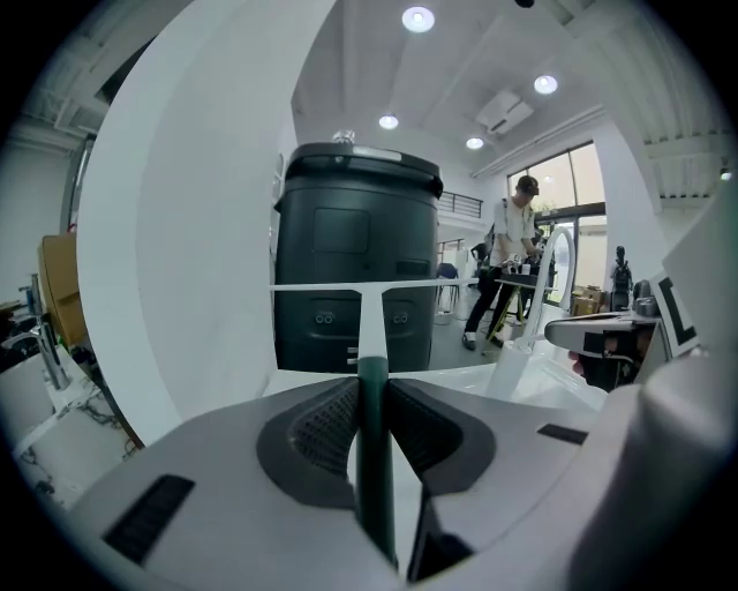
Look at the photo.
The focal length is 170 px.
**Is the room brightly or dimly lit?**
It is brightly lit, with ceiling lights on and daylight coming through tall windows.

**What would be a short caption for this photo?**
Gripper holding a dark green handle

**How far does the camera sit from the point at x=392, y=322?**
Roughly 533 millimetres.

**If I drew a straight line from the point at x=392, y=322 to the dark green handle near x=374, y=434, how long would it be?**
Roughly 445 millimetres.

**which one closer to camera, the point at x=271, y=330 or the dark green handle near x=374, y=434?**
The dark green handle near x=374, y=434.

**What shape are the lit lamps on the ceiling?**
They look round.

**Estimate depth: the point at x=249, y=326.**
Roughly 236 millimetres.

